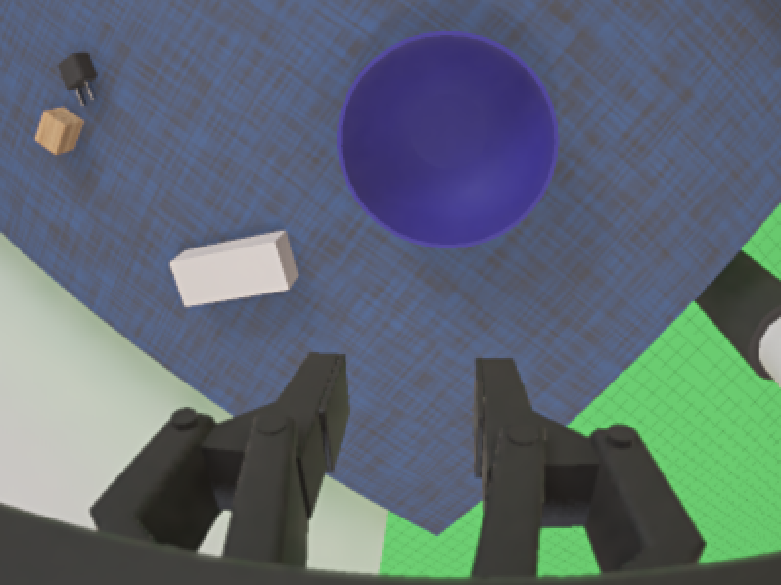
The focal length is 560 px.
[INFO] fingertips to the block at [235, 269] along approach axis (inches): 12.5
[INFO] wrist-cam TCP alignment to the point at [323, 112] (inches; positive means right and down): -3.9, -0.9
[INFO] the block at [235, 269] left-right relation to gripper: left
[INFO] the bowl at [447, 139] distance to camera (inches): 16.9
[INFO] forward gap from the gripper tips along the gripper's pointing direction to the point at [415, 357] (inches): 13.8
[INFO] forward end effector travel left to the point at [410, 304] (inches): 13.8
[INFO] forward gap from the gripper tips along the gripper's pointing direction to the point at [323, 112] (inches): 13.8
